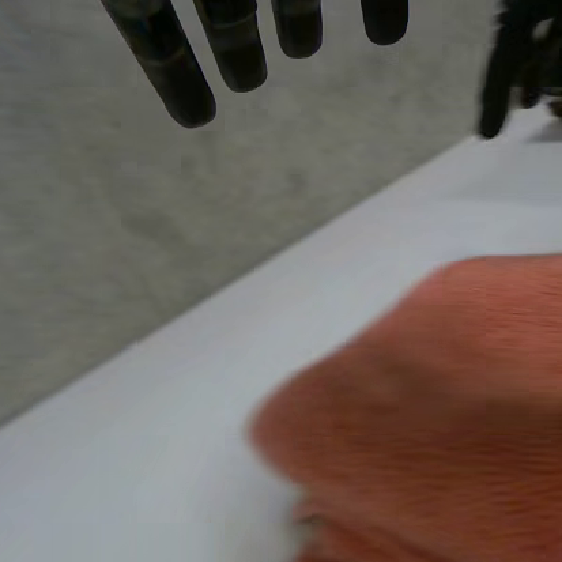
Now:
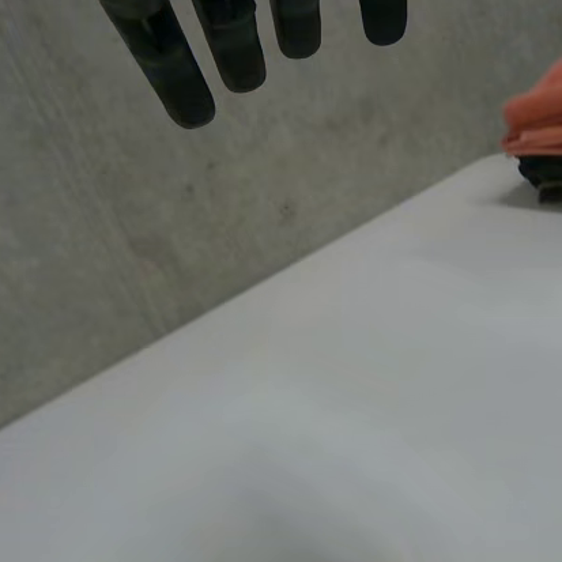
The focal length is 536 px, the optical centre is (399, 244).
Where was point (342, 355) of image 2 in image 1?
[348, 313]
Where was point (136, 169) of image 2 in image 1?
[128, 143]
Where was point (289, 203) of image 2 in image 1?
[298, 171]
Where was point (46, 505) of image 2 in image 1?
[31, 494]
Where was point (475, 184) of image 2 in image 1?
[500, 135]
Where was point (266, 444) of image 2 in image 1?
[258, 411]
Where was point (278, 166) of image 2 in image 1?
[282, 133]
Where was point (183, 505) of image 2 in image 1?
[163, 483]
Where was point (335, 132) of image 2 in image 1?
[341, 93]
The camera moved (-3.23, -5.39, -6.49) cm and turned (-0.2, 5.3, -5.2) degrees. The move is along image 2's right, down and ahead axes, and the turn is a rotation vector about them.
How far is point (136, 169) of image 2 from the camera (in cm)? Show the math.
Same point in image 1: (128, 143)
Lens distortion: small
Corrected for the turn = (128, 143) rotated by (0.2, -5.3, 5.2) degrees = (74, 108)
Disparity in x = 74 - 136 = -62 px
Pixels from centre = 74 - 399 = -325 px
Depth = (focal length · move right - pixels from centre · move ahead) / disparity = (536 · (-3.23) - (-325) · (-6.49)) / (-62) = (-1731.28 - 2109.25) / (-62) = -3840.53 / (-62) = 61.9 cm
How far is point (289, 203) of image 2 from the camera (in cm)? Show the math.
Same point in image 1: (298, 171)
Lens distortion: small
Corrected for the turn = (298, 171) rotated by (0.2, -5.3, 5.2) degrees = (253, 156)
Disparity in y = 156 - 203 = -47 px
Pixels from centre = 156 - 244 = -88 px
Depth = (focal length · move down - pixels from centre · move ahead) / disparity = (536 · (-5.39) - (-88) · (-6.49)) / (-47) = (-2889.04 - 571.12) / (-47) = -3460.16 / (-47) = 73.6 cm
